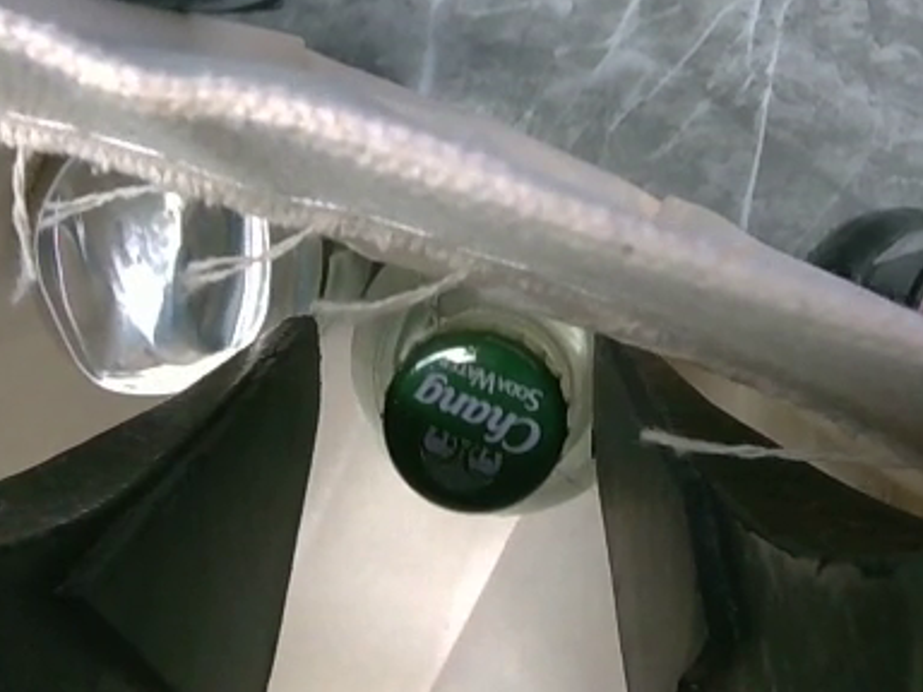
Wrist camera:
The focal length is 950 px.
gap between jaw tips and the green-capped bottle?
0.014 m.
